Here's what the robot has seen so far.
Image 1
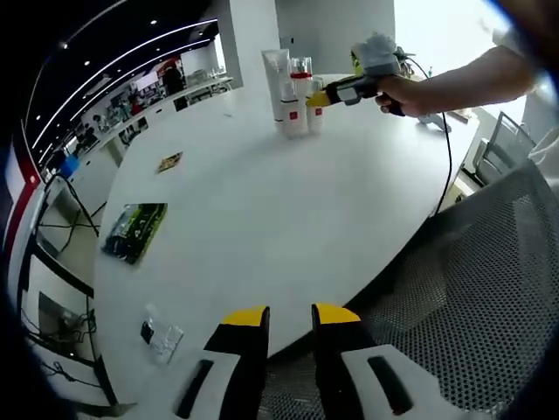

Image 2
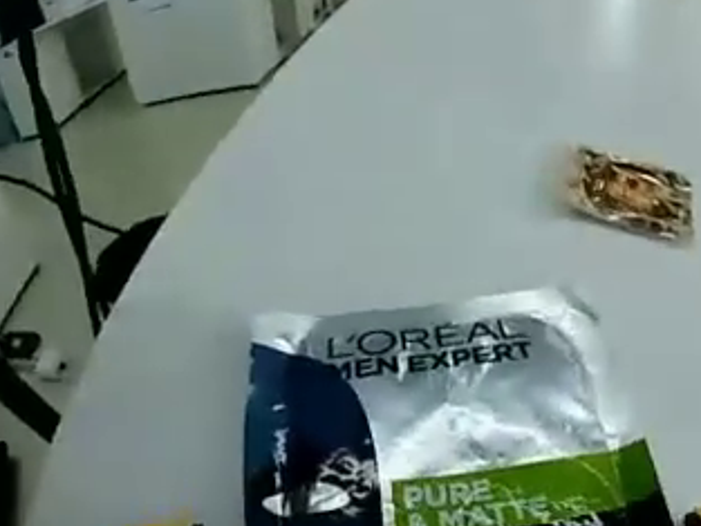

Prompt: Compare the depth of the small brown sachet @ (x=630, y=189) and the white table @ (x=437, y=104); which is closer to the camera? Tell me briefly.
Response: The small brown sachet, by the look of it.

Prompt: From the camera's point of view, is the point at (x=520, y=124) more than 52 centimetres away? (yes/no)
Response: no

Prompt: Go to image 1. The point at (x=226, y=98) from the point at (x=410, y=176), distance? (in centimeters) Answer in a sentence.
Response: It's about 85.9 centimetres.

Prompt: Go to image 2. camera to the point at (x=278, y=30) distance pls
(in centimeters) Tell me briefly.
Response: About 256.3 centimetres from the camera.

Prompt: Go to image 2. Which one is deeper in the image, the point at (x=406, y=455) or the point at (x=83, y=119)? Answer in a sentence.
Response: The more distant is the point at (x=83, y=119).

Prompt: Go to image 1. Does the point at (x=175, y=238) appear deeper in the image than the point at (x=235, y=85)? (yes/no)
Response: no

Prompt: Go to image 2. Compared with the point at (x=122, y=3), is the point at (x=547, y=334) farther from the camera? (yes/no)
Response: no

